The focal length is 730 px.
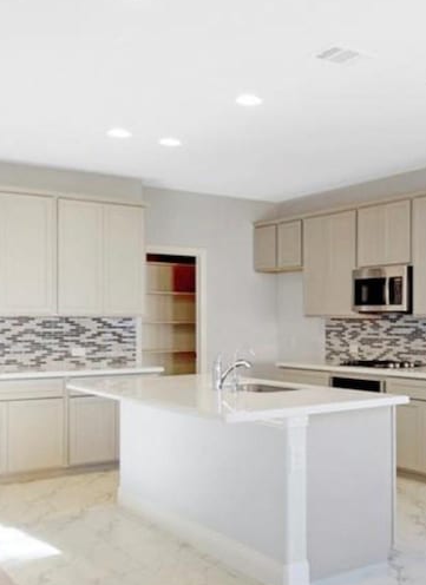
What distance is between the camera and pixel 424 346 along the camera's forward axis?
20.8ft

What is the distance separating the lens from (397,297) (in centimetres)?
615

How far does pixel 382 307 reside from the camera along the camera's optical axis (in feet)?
20.6

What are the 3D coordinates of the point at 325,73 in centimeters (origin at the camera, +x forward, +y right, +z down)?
(389, 60, -117)

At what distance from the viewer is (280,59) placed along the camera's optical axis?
146 inches

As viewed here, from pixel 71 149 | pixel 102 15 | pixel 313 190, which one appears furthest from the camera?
pixel 313 190

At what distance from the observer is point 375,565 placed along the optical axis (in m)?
3.63

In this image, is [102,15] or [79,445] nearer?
[102,15]

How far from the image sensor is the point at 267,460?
353cm

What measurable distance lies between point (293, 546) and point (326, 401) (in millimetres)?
701

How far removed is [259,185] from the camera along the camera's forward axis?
7.14m

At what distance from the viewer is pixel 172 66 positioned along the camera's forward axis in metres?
3.85

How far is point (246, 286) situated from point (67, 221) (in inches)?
91.7

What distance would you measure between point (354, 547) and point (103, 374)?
10.0ft

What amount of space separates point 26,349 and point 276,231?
2.83 metres

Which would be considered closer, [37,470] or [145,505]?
[145,505]

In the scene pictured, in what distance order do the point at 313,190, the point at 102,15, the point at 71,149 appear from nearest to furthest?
the point at 102,15
the point at 71,149
the point at 313,190

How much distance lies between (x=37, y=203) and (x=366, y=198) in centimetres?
301

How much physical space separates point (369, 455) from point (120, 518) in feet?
5.95

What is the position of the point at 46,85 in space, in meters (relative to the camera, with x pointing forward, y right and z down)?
(4.18, -0.92, -1.15)

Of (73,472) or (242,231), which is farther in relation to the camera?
(242,231)

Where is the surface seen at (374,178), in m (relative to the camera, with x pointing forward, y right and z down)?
(6.75, 1.51, -1.07)

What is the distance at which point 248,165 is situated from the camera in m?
6.26
